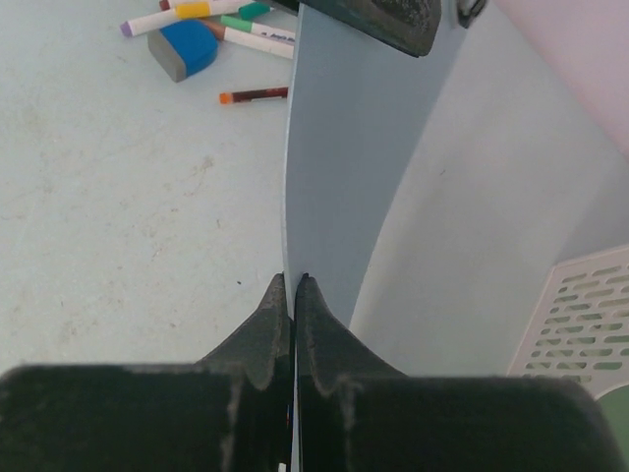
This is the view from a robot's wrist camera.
(1) Need the farther of the spot at pixel (505, 68) and the spot at pixel (194, 247) from the camera.
Solution: The spot at pixel (505, 68).
(2) Relative to the camera, is the spot at pixel (610, 173) nearer than the spot at pixel (85, 224)? Answer yes or no.
Solution: No.
(3) which is nearer, the spot at pixel (580, 332) or the spot at pixel (481, 119)
Solution: The spot at pixel (580, 332).
(4) Given 10 cm, is the spot at pixel (64, 247) nearer the camera than that? Answer yes or no.
Solution: No.
